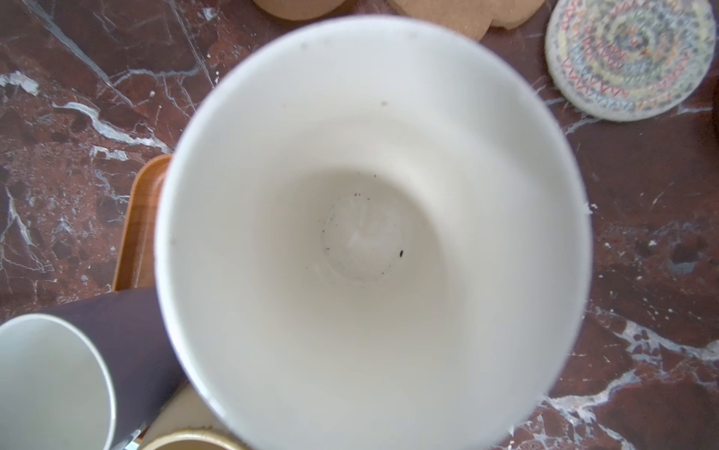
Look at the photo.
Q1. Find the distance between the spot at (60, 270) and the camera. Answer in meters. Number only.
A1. 0.231

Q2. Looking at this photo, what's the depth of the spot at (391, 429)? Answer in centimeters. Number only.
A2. 6.0

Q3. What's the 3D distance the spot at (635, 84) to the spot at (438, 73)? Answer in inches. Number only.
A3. 9.1

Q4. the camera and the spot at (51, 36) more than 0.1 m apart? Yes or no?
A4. yes

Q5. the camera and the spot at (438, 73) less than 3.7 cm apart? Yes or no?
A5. no

